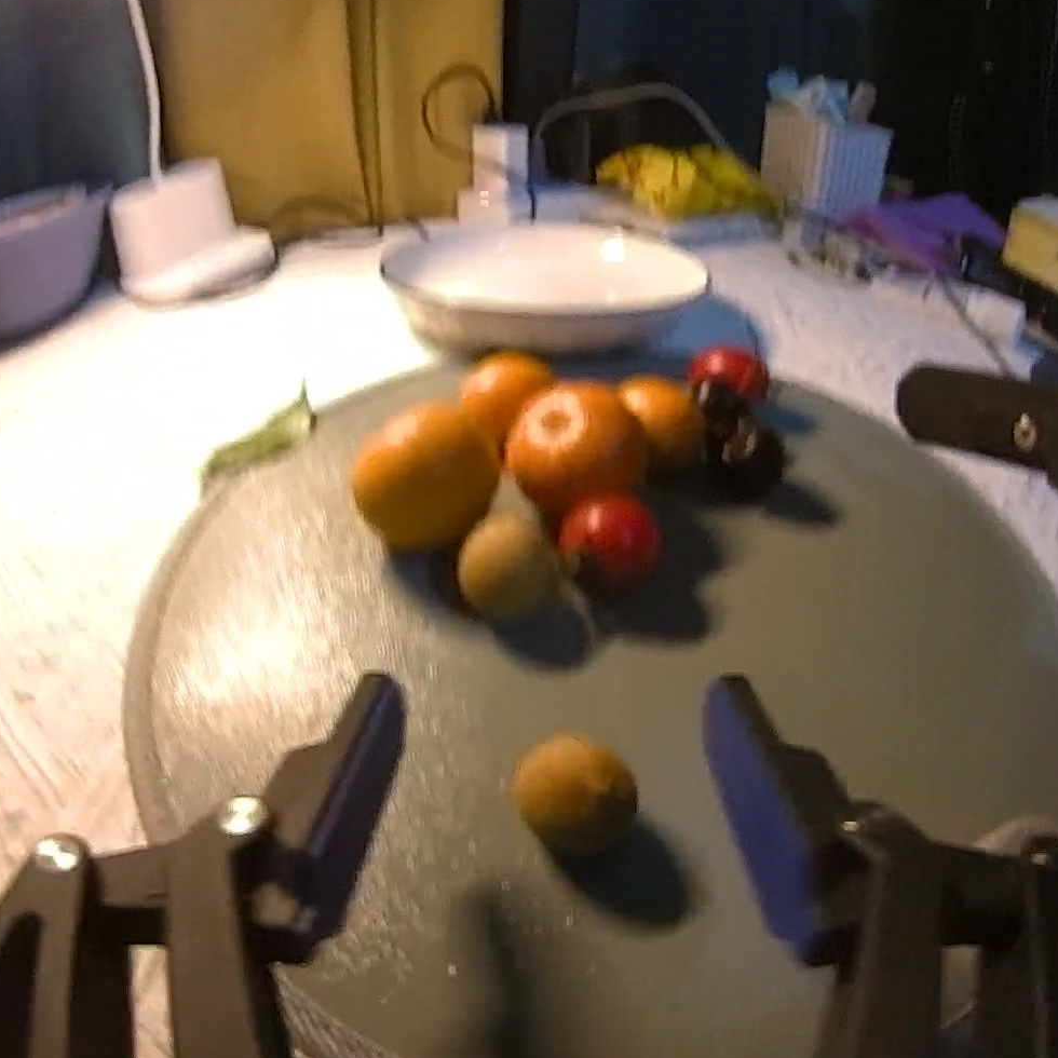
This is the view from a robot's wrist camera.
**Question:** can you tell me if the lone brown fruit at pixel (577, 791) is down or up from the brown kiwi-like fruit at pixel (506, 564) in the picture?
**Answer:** Down

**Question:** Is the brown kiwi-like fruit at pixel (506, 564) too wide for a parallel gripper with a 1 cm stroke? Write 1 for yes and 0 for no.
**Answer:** 1

